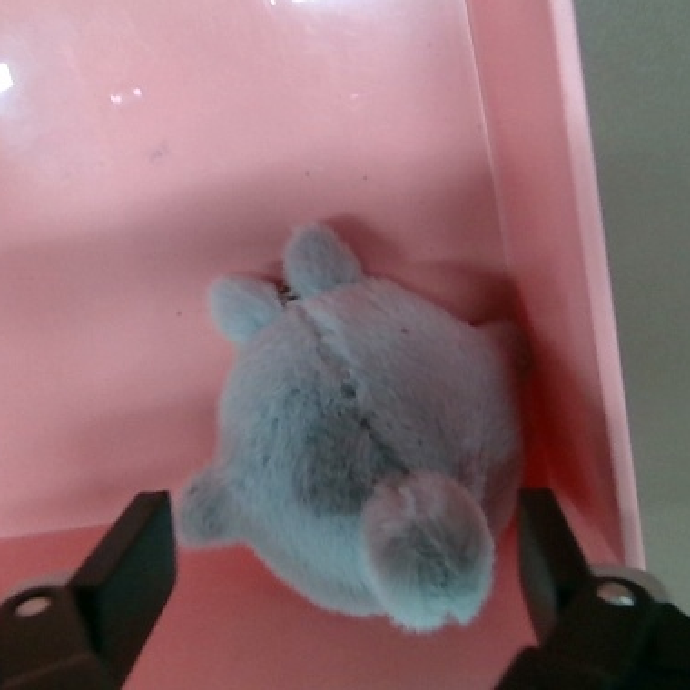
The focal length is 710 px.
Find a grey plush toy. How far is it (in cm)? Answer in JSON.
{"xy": [364, 471], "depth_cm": 16.9}
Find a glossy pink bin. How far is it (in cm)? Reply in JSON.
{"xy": [115, 53], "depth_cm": 22.0}
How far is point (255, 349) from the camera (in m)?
0.20
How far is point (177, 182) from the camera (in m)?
0.23
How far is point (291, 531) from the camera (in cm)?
17.7
